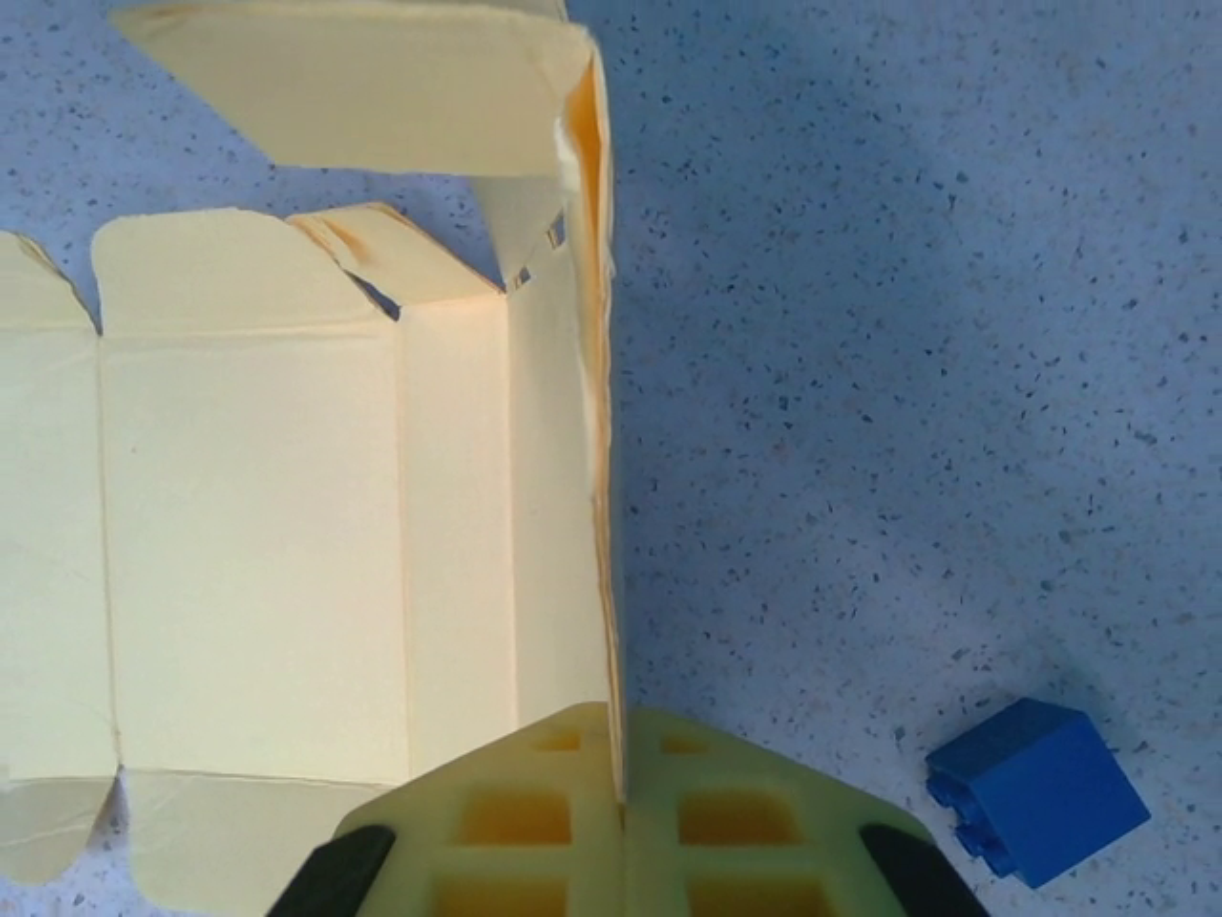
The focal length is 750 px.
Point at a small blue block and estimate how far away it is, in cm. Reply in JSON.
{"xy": [1041, 797], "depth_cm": 20.0}
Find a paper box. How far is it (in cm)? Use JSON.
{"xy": [308, 505], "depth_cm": 22.6}
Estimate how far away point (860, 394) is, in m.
0.25
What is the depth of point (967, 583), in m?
0.24
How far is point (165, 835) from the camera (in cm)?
22.4
